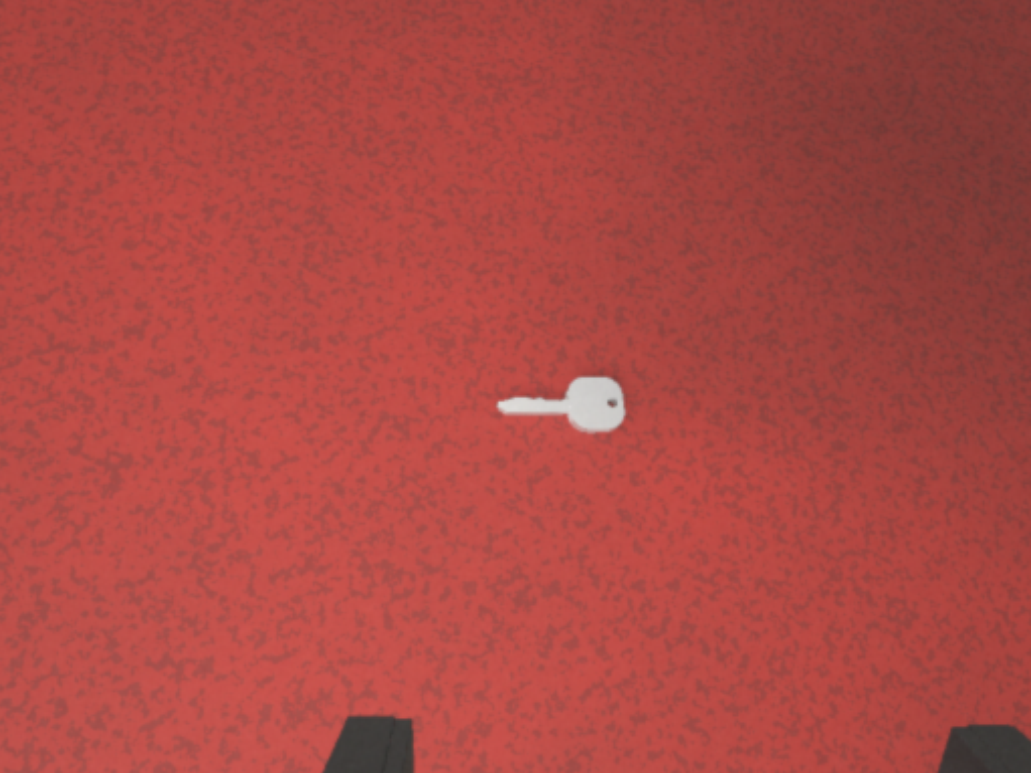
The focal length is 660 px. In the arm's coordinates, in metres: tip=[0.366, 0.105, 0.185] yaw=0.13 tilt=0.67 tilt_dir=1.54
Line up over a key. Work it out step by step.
Key: pixel (578, 404)
Going straight down, the gripper lands at: (517, 710)
Offset right in the image ≈ 0.021 m
Offset up in the image ≈ 0.105 m
Image right, in the arm's axes = (cos(yaw), sin(yaw)) = (cos(0.13), sin(0.13)) = (0.992, 0.130)
Image up, in the arm's axes = (-sin(yaw), cos(yaw)) = (-0.130, 0.992)
Move = offset right × image right + offset up × image up = 0.021 × (0.992, 0.130) + 0.105 × (-0.130, 0.992) = (0.007, 0.107) m
New position = tip + move = (0.366, 0.105) + (0.007, 0.107) = (0.373, 0.212) m
Length of the move = √(0.007² + 0.107²) = 0.107 m
Already lined up (within 0.02 m)? 0.107 ≥ 0.02, so no
